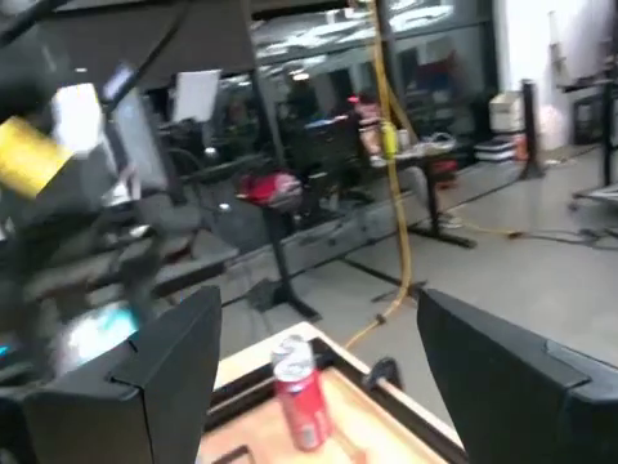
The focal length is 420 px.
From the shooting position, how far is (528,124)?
174.39 inches

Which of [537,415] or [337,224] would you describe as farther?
[337,224]

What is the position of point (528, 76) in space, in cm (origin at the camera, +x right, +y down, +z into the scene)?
(244.1, -173.0, 472.0)

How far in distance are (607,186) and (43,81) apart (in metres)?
4.30

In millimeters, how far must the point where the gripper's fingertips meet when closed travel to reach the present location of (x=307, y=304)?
2845

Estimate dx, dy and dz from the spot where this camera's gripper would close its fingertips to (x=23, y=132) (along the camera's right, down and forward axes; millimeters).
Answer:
(-169, -75, 119)

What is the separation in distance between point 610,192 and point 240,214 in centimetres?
296.5

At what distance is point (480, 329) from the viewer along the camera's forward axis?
8.1cm

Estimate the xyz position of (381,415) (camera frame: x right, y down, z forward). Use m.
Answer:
(0.111, 0.283, 0.646)

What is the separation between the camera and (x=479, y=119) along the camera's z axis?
207.69 inches

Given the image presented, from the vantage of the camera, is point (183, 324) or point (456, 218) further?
point (456, 218)

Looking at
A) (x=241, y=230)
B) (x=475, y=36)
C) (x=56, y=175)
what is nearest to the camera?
(x=56, y=175)

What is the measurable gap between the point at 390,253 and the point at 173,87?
2201mm

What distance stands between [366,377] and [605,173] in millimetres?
3919

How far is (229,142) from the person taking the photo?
372.6cm

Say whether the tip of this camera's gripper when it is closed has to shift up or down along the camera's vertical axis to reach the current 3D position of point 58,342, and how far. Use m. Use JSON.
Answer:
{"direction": "down", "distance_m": 0.047}

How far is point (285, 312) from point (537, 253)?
5.907 feet

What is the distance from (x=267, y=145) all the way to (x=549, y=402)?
3.52 meters

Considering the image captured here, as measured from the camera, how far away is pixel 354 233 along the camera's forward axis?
389.6 cm

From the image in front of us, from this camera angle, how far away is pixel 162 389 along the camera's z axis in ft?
0.21

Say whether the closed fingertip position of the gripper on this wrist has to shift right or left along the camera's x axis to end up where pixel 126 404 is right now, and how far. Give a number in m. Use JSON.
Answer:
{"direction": "left", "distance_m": 0.029}

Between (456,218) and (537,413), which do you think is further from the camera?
(456,218)

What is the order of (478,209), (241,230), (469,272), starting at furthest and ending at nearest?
(478,209)
(241,230)
(469,272)

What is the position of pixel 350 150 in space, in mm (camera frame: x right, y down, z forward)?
(256, -507, 2600)

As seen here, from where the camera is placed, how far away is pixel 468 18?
495.6 centimetres

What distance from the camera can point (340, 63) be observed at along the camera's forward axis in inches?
173.63

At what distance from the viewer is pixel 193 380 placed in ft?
0.26
